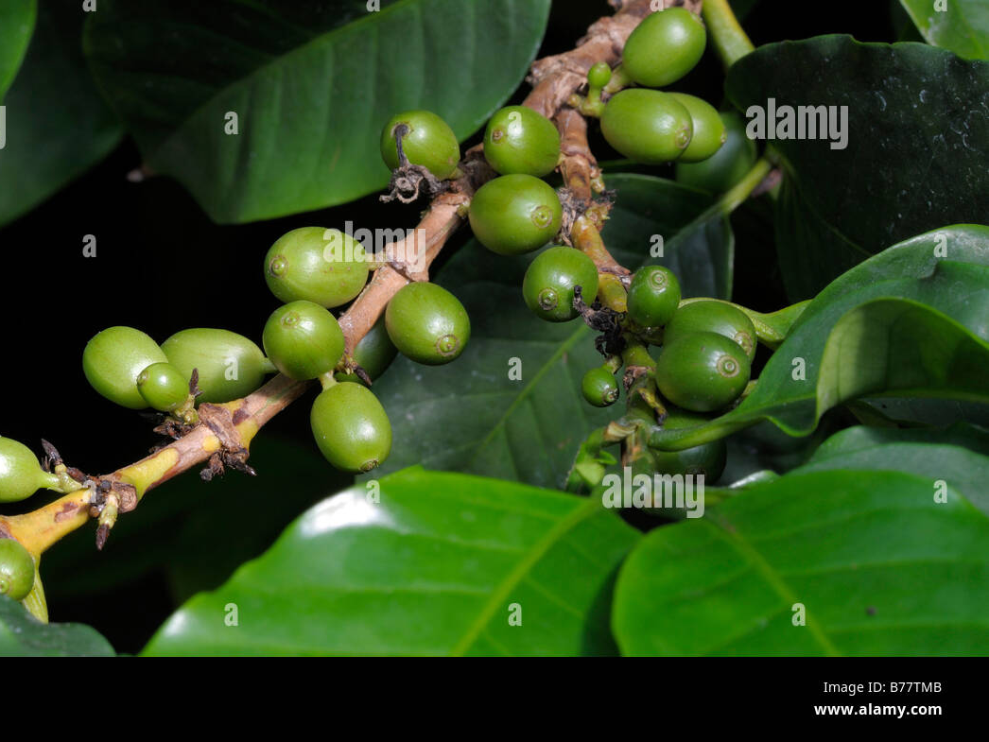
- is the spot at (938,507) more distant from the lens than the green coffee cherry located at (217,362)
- nope
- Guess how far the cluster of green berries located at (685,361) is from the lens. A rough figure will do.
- approx. 19 cm
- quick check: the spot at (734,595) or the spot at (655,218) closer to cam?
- the spot at (734,595)
